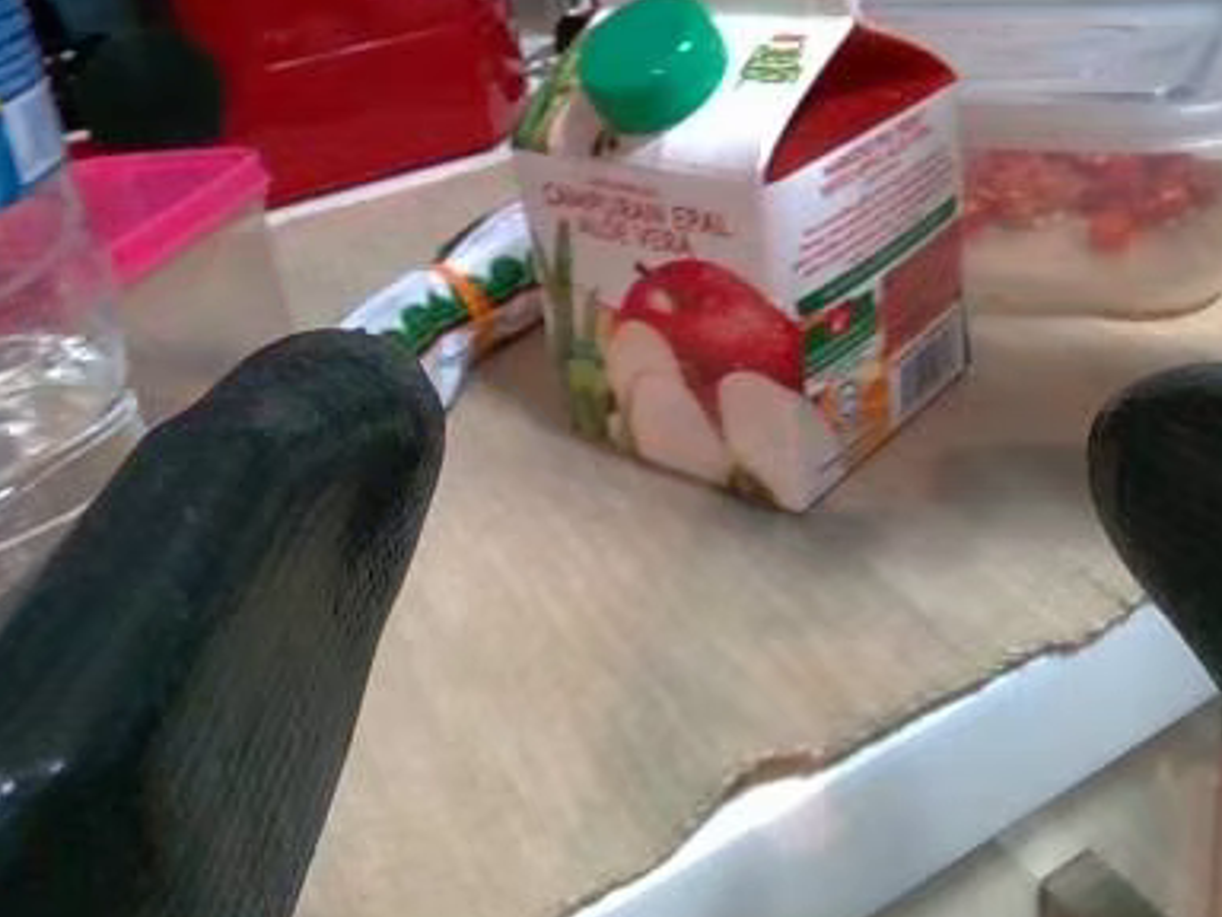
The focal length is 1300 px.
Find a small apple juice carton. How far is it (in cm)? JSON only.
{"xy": [739, 173], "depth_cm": 22.4}
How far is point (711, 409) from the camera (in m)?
0.251
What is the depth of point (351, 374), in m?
0.086
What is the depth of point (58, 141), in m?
0.191
